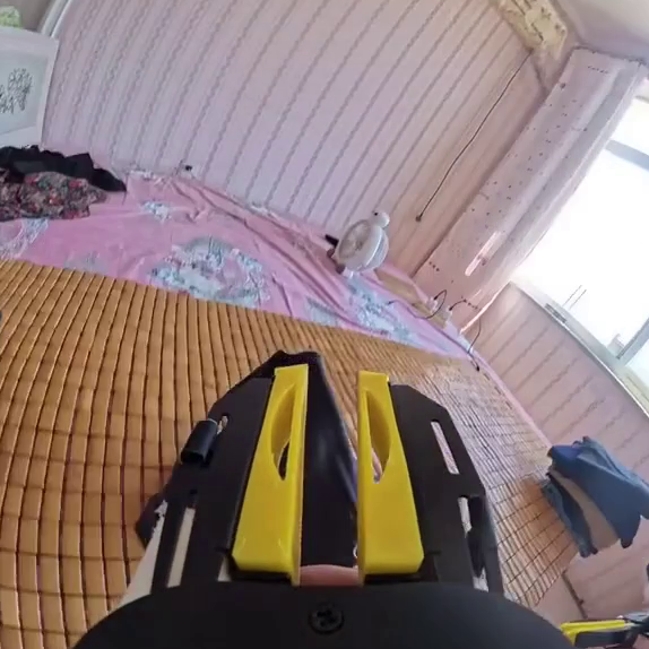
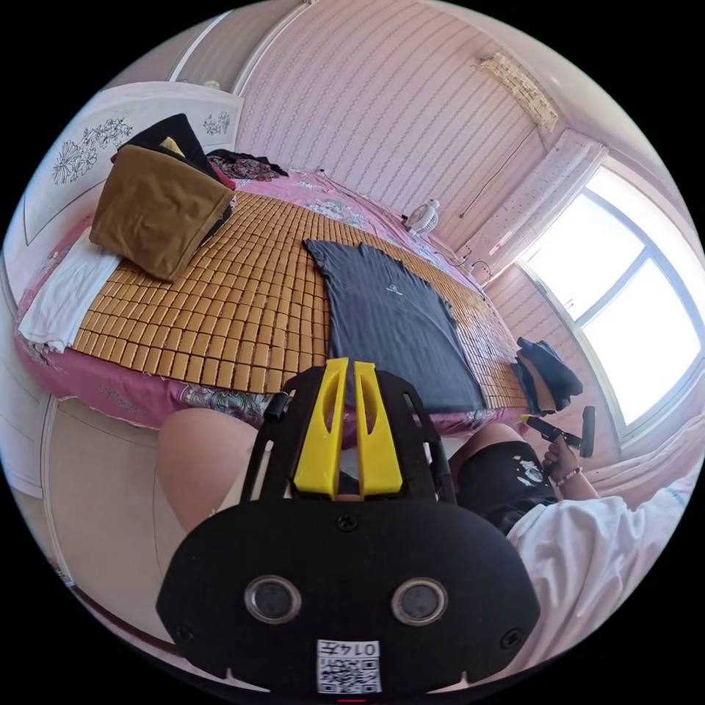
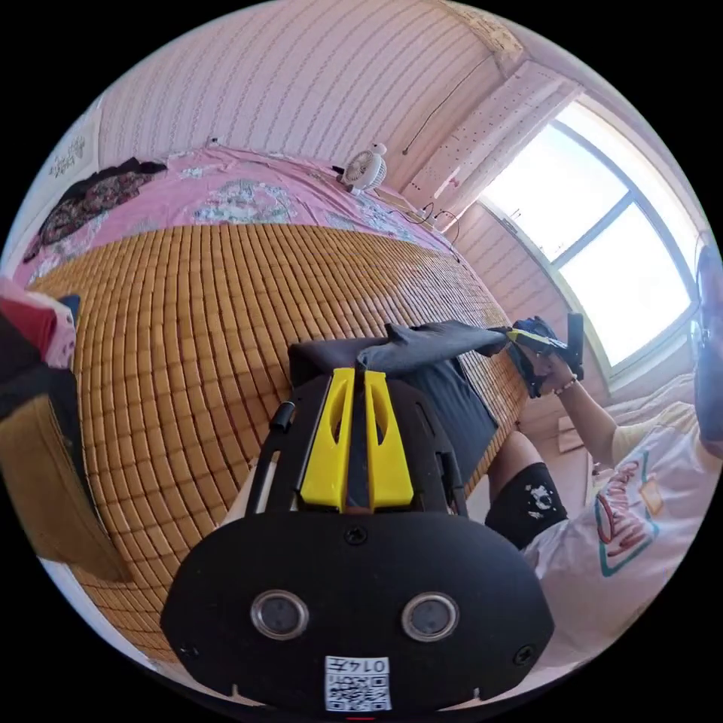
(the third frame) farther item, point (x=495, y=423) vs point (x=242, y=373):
Point (x=495, y=423)
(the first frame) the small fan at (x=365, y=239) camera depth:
4.4 ft
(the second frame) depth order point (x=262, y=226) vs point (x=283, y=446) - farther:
Point (x=262, y=226)
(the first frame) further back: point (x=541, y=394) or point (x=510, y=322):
Point (x=510, y=322)
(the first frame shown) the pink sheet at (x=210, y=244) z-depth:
3.3 ft
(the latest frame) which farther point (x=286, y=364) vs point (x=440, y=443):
Point (x=286, y=364)
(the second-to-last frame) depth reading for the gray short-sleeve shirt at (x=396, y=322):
1.8 ft
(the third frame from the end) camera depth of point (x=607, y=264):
5.1 ft
